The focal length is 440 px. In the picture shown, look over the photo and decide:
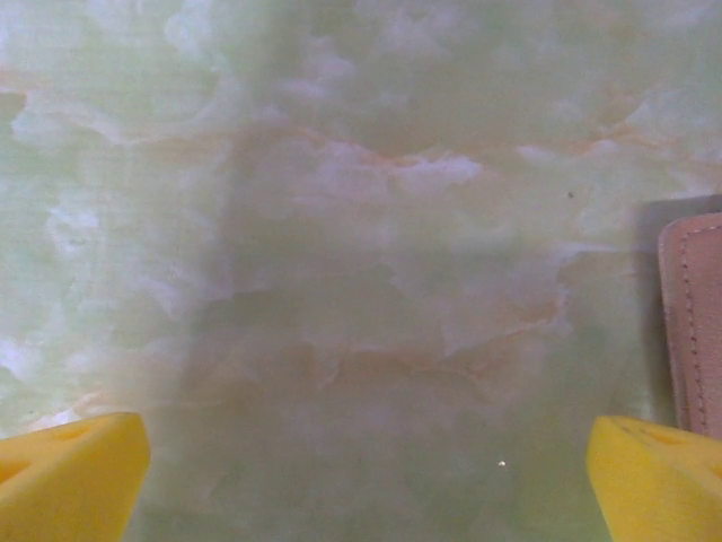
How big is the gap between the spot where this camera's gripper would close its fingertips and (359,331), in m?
0.017

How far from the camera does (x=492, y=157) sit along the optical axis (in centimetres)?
9.6

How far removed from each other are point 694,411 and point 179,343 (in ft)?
0.375

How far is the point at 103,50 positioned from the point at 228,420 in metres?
0.088

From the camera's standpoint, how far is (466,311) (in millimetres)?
97

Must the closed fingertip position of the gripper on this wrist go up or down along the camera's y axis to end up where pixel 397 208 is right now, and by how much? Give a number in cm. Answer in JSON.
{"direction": "up", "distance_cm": 4.3}

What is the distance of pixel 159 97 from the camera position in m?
0.098

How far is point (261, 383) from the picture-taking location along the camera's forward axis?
0.325ft

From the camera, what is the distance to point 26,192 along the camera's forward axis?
0.100m

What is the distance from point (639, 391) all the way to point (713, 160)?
0.171 feet

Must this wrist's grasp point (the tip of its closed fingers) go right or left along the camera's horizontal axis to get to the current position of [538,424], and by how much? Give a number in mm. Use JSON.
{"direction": "right", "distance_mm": 38}

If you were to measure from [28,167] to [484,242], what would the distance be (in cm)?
10.4

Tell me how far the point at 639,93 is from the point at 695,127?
1.4 centimetres

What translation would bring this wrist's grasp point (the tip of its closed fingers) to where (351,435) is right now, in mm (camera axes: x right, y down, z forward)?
(-3, 7, 3)

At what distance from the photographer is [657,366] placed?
0.096 m

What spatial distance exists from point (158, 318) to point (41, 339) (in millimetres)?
28

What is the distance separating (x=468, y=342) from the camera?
9.7 centimetres

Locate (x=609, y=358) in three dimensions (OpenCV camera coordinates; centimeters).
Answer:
(5.4, 1.9, 9.6)

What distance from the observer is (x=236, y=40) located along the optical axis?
9.7 centimetres

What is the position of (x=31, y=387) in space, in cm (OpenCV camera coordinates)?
(-7.6, 2.7, 10.1)

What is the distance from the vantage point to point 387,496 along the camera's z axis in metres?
0.099

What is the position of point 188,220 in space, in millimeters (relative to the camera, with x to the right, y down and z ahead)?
(-38, -11, 99)
